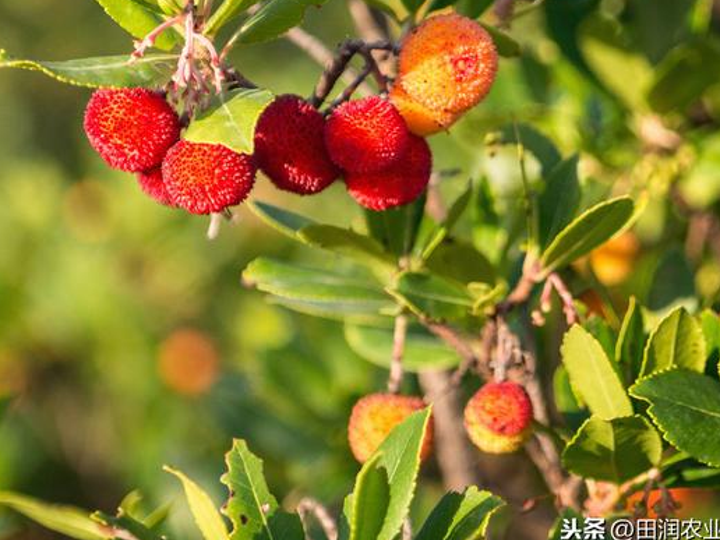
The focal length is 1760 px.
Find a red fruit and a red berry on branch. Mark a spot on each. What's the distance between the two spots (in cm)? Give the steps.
Red fruit: pixel (448, 64), depth ≈ 36.1 cm
Red berry on branch: pixel (293, 147), depth ≈ 35.9 cm
Difference in the image plane ≈ 3.6 cm
Depth difference = 36.1 - 35.9 = 0.2 cm
Straight-line distance = √(difference in the image plane² + depth difference²) = √(3.6² + 0.2²) = 3.6 cm
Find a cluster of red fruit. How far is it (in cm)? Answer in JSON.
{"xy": [307, 131], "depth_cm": 36.1}
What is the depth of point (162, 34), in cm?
36.2
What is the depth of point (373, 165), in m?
0.36
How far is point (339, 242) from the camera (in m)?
0.40
